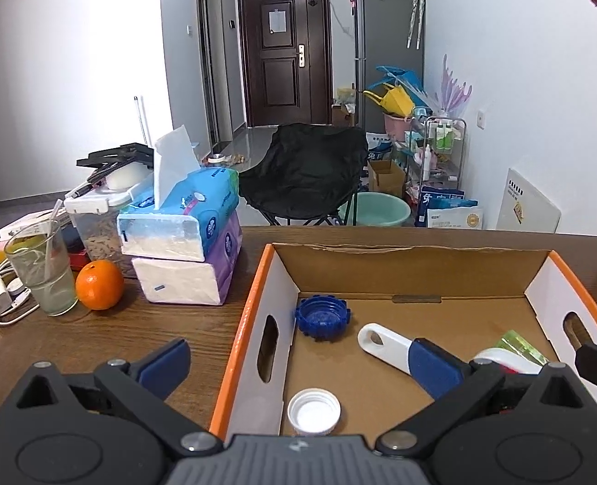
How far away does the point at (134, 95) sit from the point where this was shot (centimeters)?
229.8 cm
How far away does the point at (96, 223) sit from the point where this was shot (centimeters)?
38.3 cm
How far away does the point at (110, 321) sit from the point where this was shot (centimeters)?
35.7 cm
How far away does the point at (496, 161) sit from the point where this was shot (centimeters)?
140.5 cm
